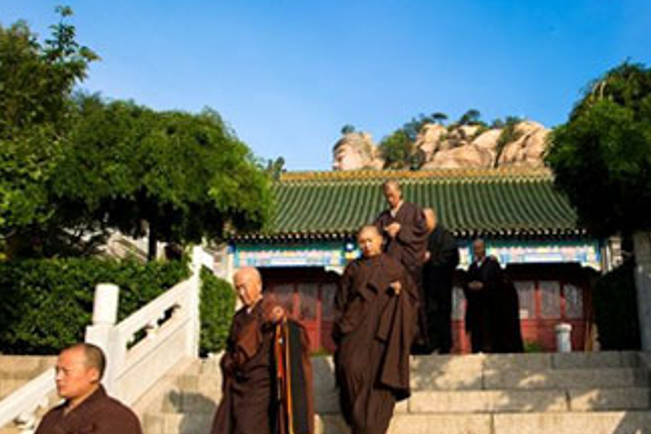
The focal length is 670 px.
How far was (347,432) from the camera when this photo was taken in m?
5.31

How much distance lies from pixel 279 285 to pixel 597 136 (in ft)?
35.5

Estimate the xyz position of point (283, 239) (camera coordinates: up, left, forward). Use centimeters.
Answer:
(-53, 99, 1589)

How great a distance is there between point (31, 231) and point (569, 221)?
38.5 feet

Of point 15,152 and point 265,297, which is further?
point 15,152

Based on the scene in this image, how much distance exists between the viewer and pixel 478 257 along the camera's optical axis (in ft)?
26.9

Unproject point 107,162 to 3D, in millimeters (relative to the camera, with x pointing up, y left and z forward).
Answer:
(670, 2678, 8325)

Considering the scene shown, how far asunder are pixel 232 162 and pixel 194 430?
4148mm

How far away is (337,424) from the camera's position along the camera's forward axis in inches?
212

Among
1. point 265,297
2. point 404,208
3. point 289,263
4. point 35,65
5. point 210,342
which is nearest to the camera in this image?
point 265,297

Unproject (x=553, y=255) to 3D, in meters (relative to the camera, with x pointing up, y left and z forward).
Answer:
(-0.87, -5.19, 15.06)

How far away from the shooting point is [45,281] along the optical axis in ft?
26.0

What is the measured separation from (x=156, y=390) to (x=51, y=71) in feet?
27.5

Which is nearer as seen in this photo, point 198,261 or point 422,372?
point 422,372

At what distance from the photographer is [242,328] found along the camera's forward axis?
4.61 metres

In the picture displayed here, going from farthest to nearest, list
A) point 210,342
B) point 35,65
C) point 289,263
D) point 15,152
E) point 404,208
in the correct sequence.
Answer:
point 289,263 → point 35,65 → point 210,342 → point 404,208 → point 15,152

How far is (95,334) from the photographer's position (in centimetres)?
562

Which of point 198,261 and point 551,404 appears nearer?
point 551,404

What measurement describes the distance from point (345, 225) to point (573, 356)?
11.6 meters

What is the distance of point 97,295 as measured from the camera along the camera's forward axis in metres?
5.86

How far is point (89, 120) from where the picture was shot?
28.9ft

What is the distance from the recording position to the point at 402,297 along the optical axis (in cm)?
511

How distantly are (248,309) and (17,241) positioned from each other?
8.55 meters
